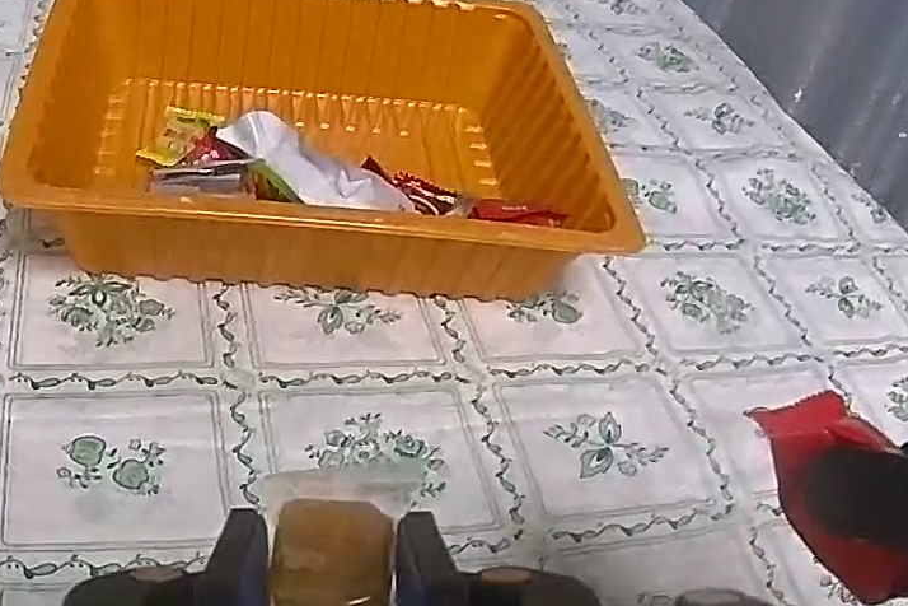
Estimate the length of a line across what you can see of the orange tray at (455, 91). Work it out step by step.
Real size ≈ 27.1 cm
Edge pixels: (18, 108), (606, 155)
Size in the image = √((606 − 18)² + (155 − 108)²) = 590 px
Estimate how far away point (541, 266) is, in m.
0.421
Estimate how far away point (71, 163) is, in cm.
42.5
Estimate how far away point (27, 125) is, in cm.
38.3
